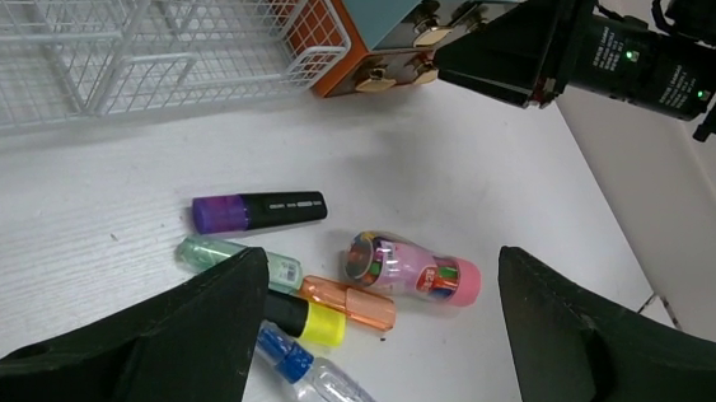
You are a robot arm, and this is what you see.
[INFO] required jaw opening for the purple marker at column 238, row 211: 25mm.
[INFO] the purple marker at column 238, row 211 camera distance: 343mm.
